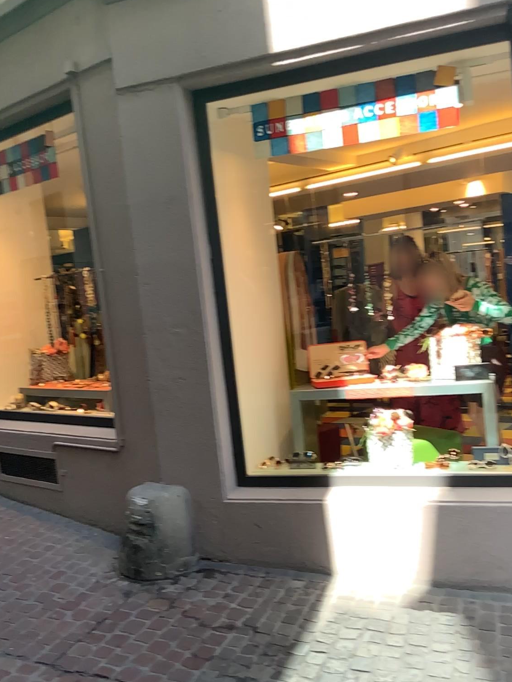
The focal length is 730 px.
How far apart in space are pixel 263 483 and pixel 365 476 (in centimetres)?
58

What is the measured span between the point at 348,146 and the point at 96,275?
5.50ft

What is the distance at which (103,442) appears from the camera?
4480 mm

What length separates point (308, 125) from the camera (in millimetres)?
3777

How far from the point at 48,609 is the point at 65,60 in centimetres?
303

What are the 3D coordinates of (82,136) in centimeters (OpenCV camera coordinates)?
(-100, -118, 419)

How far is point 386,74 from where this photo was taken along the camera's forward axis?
364 cm

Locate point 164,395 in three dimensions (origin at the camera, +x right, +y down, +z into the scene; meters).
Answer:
(-0.51, 0.30, 4.06)

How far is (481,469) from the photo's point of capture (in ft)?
12.3

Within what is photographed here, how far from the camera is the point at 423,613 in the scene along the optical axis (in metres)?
3.40

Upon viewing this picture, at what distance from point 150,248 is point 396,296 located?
5.18ft

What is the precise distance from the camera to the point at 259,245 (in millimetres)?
4557

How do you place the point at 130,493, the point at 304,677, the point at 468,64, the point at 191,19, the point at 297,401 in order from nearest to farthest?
1. the point at 304,677
2. the point at 468,64
3. the point at 191,19
4. the point at 130,493
5. the point at 297,401

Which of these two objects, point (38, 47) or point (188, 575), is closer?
point (188, 575)

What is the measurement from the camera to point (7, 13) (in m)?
4.31

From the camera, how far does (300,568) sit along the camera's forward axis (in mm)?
3918

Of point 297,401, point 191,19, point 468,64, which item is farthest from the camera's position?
point 297,401

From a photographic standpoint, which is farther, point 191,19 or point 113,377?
point 113,377

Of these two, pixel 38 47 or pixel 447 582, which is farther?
pixel 38 47

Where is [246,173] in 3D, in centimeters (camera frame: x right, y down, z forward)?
(-6, -103, 448)

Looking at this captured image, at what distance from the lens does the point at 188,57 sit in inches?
149

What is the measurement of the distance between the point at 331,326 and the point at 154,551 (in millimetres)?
1870

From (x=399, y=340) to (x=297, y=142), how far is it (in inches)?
57.4
